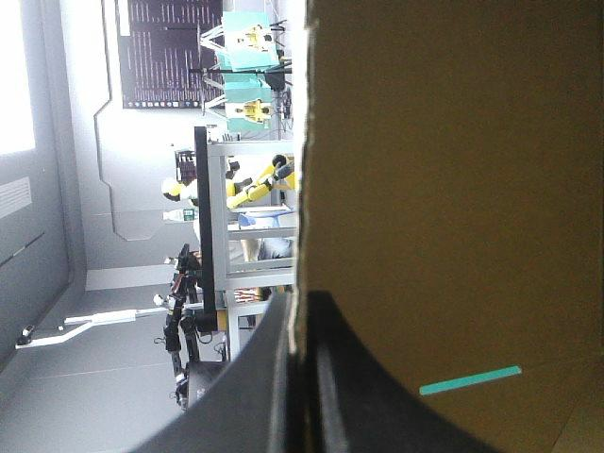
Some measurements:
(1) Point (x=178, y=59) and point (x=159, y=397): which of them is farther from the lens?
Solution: point (x=178, y=59)
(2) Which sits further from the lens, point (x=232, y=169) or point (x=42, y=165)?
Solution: point (x=42, y=165)
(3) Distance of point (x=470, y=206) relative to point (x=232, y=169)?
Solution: 10.8 ft
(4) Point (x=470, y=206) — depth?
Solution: 0.5 ft
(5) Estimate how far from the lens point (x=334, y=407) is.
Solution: 0.2 ft
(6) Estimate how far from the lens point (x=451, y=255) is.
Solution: 0.5 ft
